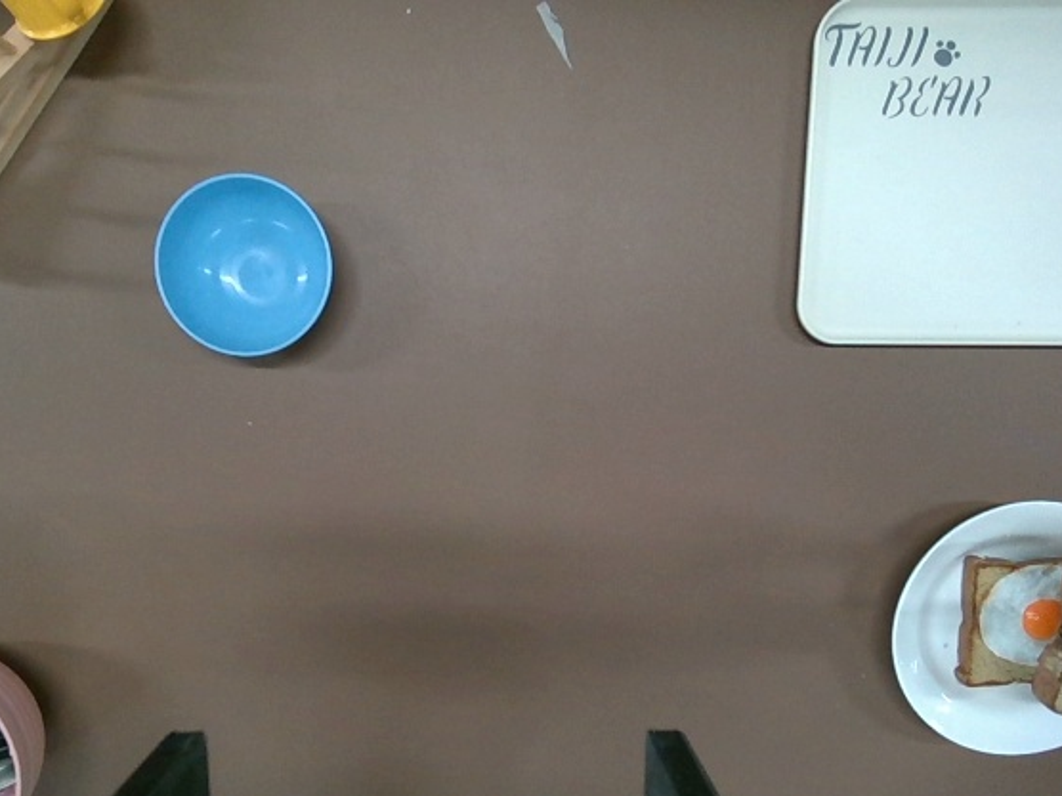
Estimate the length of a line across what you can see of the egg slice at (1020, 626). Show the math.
True span ≈ 8.2 cm
Opposite edges: (1019, 662), (1022, 567)
Span in the image = √((1022 - 1019)² + (662 - 567)²) = 95 px
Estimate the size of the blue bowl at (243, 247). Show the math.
True span ≈ 13.6 cm
Opposite edges: (243, 174), (243, 356)
Span in the image = 356 - 174 = 182 px
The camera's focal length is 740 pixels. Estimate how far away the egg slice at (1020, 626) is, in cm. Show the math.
Distance = focal length × true span / span in the image = 740 × 8.2 / 95 = 63.9 cm
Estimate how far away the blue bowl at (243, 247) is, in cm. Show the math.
Distance = focal length × true span / span in the image = 740 × 13.6 / 182 = 55.3 cm
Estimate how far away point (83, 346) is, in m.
0.620
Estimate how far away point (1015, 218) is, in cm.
59.2
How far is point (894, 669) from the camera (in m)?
0.623
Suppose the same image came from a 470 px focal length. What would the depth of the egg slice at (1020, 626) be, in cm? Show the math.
Distance = focal length × true span / span in the image = 470 × 8.2 / 95 = 40.6 cm
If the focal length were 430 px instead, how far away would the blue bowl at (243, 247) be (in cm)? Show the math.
Distance = focal length × true span / span in the image = 430 × 13.6 / 182 = 32.1 cm
